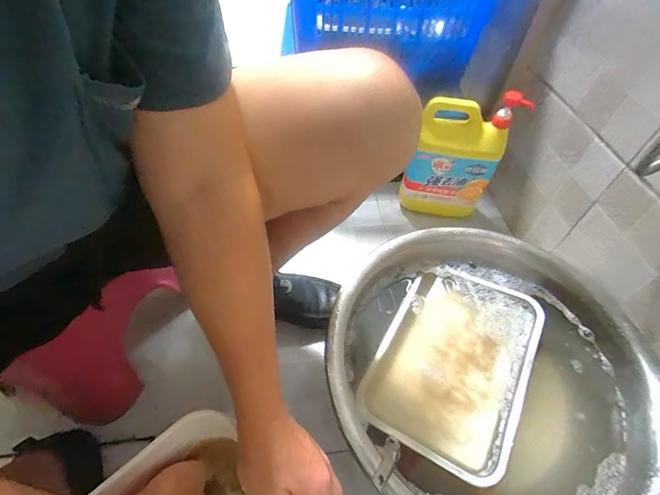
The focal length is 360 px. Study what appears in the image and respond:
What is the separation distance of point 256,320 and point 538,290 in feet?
1.701

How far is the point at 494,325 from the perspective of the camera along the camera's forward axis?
59.0 cm

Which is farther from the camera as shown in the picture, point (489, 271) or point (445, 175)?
point (445, 175)

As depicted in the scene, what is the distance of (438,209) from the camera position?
2.732ft

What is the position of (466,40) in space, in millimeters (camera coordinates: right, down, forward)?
(307, -466, 802)

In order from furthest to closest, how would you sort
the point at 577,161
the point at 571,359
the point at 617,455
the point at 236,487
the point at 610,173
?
the point at 577,161, the point at 610,173, the point at 571,359, the point at 617,455, the point at 236,487

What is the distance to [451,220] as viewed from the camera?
32.73 inches

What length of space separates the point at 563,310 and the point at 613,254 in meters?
0.145

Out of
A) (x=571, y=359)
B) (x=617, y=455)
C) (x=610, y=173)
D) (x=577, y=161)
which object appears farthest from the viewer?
(x=577, y=161)

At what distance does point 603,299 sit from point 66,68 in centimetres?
70.9

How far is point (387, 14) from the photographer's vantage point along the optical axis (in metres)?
0.719

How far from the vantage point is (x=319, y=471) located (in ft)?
1.147

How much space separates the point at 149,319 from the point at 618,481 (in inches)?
28.73

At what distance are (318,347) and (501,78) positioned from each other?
2.419 ft

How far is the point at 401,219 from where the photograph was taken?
857 mm

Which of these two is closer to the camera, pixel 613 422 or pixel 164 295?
pixel 613 422

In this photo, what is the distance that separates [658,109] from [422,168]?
1.241 feet

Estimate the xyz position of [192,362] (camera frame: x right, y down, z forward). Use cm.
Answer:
(-24.0, 20.0, 62.2)

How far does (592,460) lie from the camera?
48.0cm

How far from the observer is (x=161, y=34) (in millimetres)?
225

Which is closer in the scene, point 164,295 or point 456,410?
point 456,410

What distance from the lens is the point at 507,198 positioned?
2.818 ft

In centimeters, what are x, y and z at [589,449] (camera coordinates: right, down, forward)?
(35.2, 27.4, 48.5)
